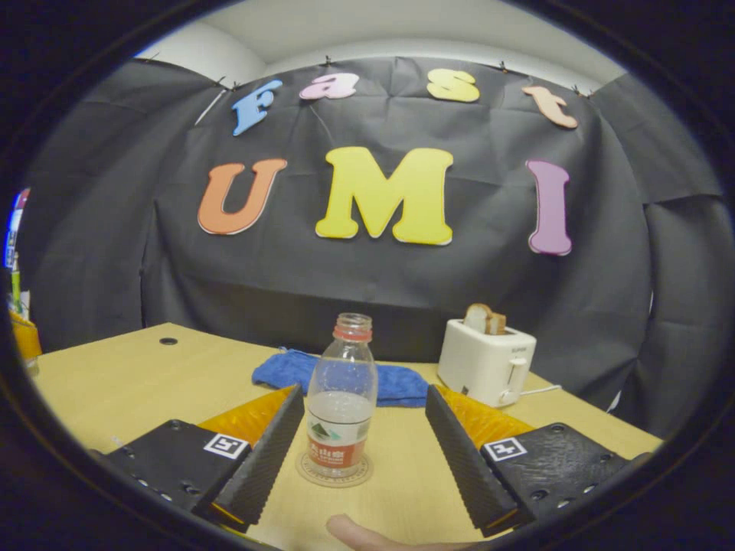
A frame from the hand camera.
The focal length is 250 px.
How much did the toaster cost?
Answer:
I can't tell the toaster's price from a photo.
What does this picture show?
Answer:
A fisheye view shows two gripper jaws on either side of a clear plastic bottle on a table, with a toaster, a blue cloth and colourful letters on a dark backdrop behind it.
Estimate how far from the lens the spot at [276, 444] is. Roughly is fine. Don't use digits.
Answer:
Eight centimetres.
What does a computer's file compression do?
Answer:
It makes files smaller so they take up less storage space.
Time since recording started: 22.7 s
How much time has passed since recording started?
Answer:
22.7 seconds have passed since recording started.
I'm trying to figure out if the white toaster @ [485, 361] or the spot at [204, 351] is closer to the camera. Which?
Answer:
The white toaster @ [485, 361].
